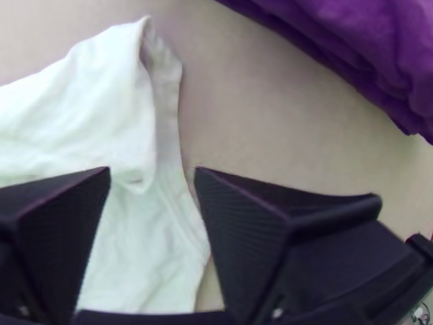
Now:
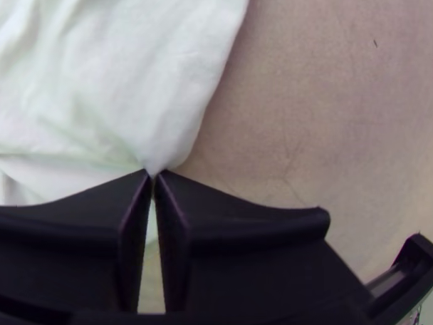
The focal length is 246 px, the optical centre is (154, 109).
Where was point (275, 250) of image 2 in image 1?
on the gripper
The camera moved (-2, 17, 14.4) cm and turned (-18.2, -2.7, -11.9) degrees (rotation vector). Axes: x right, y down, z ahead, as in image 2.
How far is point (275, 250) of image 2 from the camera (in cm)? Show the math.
Match in image 1: it moves with the camera, so can't triangulate
Depth by eye ≈ 3.6 cm
